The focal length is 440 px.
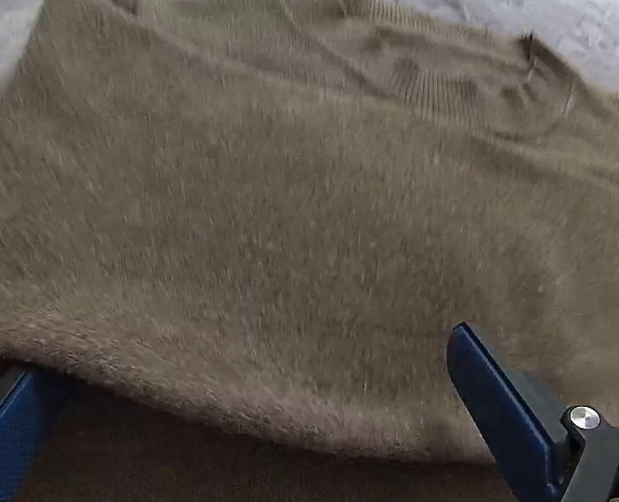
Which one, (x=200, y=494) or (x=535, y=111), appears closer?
(x=200, y=494)

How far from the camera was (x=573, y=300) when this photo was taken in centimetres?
14.0

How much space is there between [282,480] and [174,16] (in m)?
0.19

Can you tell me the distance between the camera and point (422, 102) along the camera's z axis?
179 mm

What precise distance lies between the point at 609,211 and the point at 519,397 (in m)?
0.13

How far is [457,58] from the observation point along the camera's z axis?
8.00 inches

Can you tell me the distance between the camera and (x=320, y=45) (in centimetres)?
18.3

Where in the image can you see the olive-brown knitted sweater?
[331, 223]

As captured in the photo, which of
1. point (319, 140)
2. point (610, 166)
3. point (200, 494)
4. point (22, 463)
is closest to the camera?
point (22, 463)

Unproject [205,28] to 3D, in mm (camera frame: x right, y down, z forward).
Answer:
(-45, -97, 172)

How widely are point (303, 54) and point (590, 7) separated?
11.78 inches

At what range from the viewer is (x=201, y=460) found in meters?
0.12

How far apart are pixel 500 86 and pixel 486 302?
0.13 metres

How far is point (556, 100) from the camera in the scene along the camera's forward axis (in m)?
0.20

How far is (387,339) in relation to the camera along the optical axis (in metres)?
0.13

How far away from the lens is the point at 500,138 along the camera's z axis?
171mm

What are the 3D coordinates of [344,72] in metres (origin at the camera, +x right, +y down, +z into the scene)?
(0.016, -0.076, 0.177)
